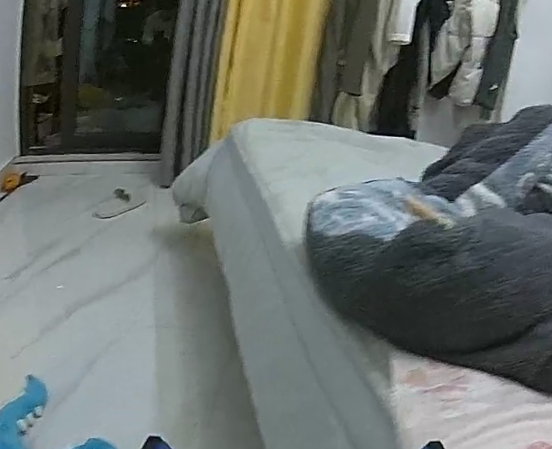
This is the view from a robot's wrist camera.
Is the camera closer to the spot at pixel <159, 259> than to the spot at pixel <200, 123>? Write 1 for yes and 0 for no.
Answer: 1
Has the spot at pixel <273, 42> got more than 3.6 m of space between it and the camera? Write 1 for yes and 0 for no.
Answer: 0
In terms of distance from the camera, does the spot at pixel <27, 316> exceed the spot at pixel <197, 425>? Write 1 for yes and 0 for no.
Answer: 1
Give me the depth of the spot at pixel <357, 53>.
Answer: approx. 1.80 m
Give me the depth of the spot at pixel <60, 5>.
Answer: approx. 1.95 m
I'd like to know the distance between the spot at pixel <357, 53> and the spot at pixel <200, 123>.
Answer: approx. 0.69 m
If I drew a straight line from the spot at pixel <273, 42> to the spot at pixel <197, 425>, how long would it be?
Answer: approx. 1.58 m
